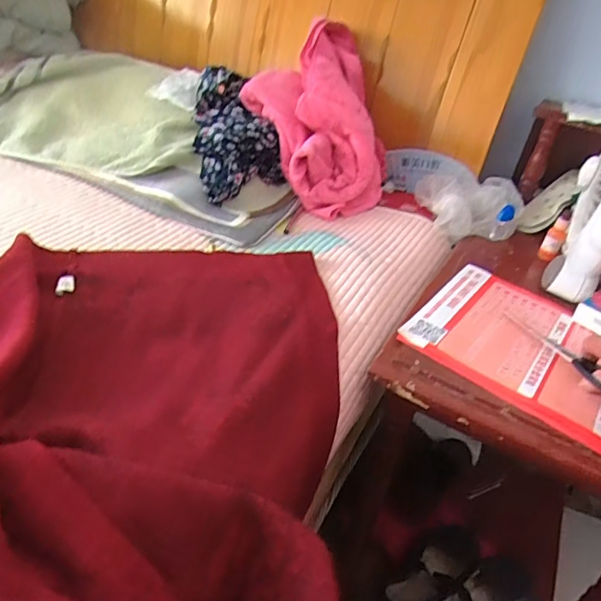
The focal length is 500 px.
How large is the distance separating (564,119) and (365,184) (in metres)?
0.32

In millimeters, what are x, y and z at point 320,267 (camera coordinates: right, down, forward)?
(25, -41, 625)

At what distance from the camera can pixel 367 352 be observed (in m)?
0.54

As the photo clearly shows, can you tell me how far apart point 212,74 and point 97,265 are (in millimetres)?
428

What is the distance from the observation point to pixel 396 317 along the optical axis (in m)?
0.59

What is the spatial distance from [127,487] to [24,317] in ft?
0.74

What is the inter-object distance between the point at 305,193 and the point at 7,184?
16.78 inches

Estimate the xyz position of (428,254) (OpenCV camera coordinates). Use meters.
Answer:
(0.179, -0.064, 0.708)

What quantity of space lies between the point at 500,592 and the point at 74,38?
4.319 feet

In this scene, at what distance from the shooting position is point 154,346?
491 millimetres

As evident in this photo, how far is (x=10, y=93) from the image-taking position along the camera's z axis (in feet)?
2.83

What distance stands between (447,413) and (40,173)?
662mm

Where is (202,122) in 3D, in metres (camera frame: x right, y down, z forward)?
(-0.147, -0.266, 0.755)

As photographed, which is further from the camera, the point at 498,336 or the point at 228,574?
the point at 498,336

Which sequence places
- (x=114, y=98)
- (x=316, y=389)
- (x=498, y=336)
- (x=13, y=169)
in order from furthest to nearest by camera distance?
(x=114, y=98)
(x=13, y=169)
(x=498, y=336)
(x=316, y=389)

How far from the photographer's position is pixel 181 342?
501mm

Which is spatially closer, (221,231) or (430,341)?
(430,341)

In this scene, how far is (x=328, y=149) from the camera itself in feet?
2.52

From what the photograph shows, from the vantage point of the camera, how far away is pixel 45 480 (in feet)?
1.04

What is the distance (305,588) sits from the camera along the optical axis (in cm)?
31.6

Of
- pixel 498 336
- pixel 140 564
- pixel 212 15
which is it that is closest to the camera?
pixel 140 564

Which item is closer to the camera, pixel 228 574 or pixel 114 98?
pixel 228 574

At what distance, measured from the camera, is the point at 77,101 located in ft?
2.79
